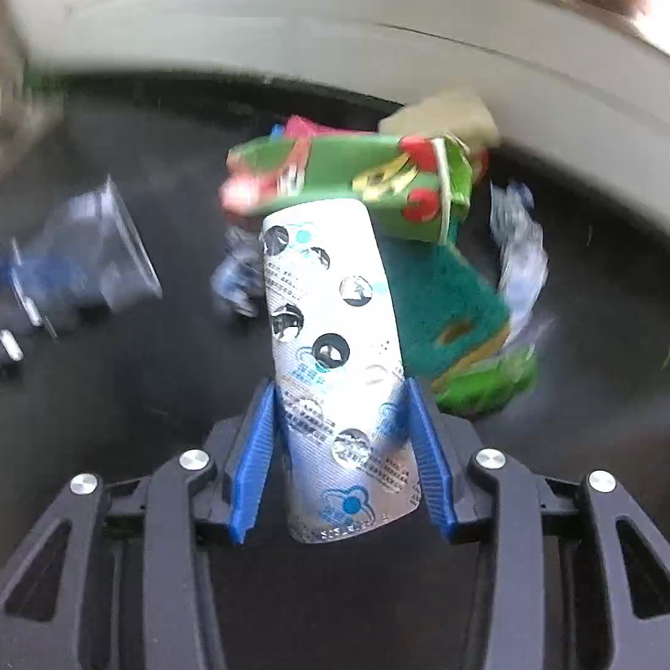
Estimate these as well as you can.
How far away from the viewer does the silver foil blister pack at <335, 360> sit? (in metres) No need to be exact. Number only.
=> 0.12
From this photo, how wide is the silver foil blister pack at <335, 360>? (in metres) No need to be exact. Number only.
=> 0.04
